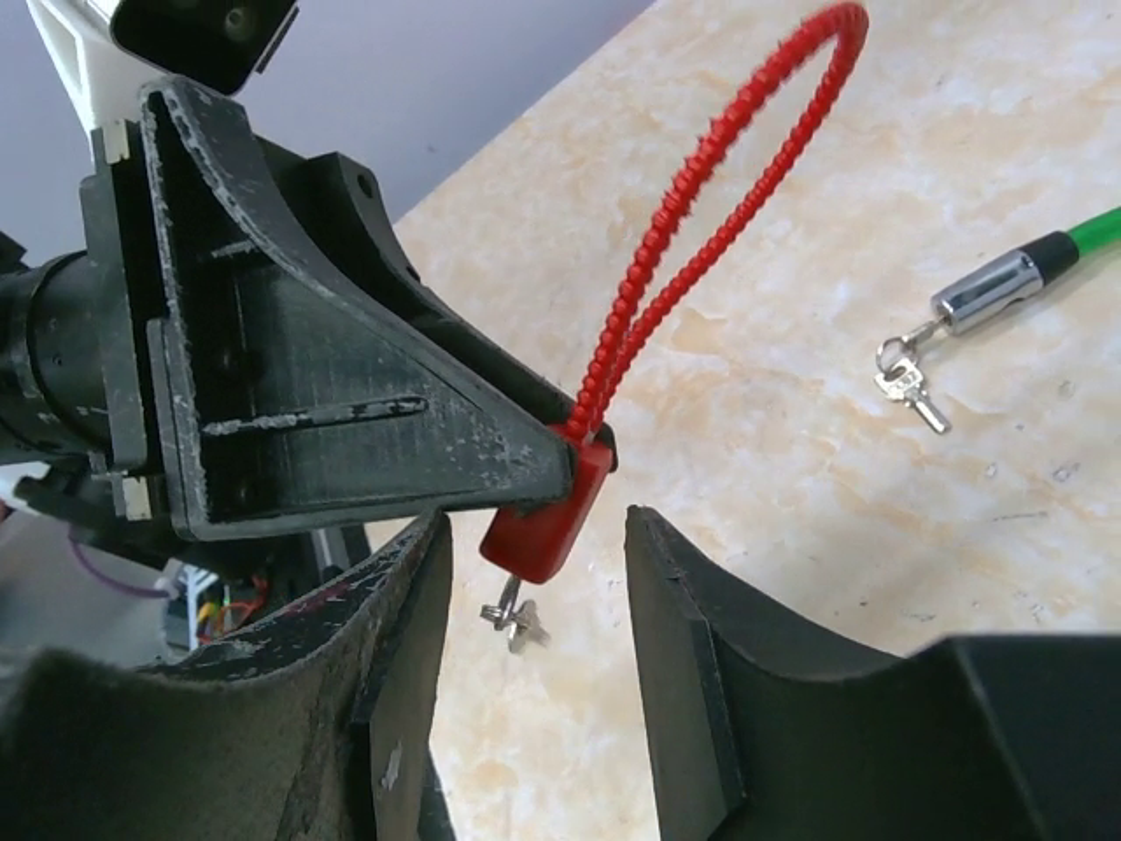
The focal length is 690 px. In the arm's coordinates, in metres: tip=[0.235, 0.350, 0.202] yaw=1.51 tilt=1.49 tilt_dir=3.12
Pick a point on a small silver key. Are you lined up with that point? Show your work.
Small silver key: pixel (901, 384)
Where the gripper would land if lowered straight down: (543, 519)
Error right in the picture: about 0.090 m
Error up in the picture: about 0.128 m
Picture right, in the arm's axes = (cos(yaw), sin(yaw)) = (cos(1.51), sin(1.51)) = (0.061, 0.998)
Picture up, in the arm's axes = (-sin(yaw), cos(yaw)) = (-0.998, 0.061)
Move = error right * picture right + error up * picture up = 0.090 * (0.061, 0.998) + 0.128 * (-0.998, 0.061) = (-0.122, 0.098) m
New position = tip + move = (0.235, 0.350) + (-0.122, 0.098) = (0.113, 0.448) m
Length of the move = sqrt((-0.122)^2 + 0.098^2) = 0.156 m
Lined up (within 0.02 m)? 0.156 >= 0.02, so no
